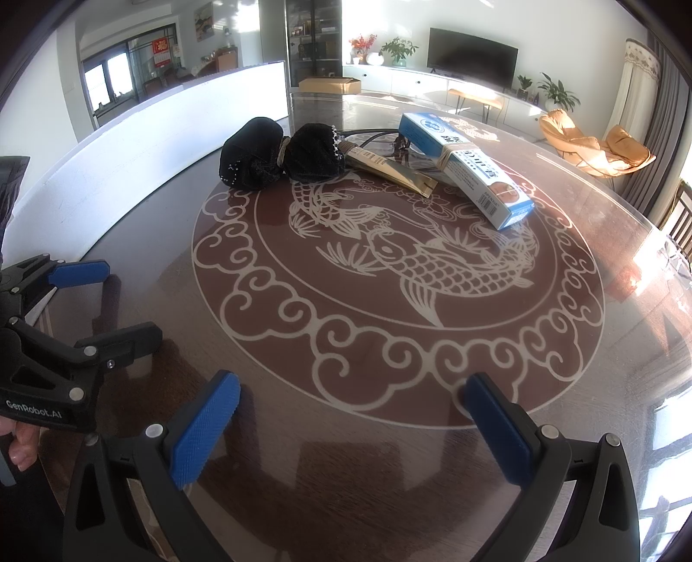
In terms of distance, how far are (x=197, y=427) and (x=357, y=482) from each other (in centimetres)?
6.5

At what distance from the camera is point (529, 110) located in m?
1.579

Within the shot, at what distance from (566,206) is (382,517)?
33.4cm

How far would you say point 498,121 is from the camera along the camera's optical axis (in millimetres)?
1834

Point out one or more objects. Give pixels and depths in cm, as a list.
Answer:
- table [302,453]: 9.6 cm

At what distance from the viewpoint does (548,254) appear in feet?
0.546

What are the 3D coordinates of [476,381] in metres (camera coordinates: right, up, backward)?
(0.053, -0.035, -0.100)

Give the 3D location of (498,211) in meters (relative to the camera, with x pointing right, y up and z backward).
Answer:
(0.110, 0.064, -0.170)

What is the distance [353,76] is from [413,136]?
10.085ft

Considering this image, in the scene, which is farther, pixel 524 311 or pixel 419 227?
pixel 419 227

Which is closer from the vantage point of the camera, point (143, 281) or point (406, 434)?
point (406, 434)

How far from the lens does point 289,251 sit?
0.162m

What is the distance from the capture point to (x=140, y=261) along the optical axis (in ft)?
0.528

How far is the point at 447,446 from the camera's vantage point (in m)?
0.096

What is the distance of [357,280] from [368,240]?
0.035m

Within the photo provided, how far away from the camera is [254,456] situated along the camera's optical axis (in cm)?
9.3

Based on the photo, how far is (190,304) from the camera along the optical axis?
138 mm

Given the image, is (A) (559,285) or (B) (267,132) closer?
(A) (559,285)
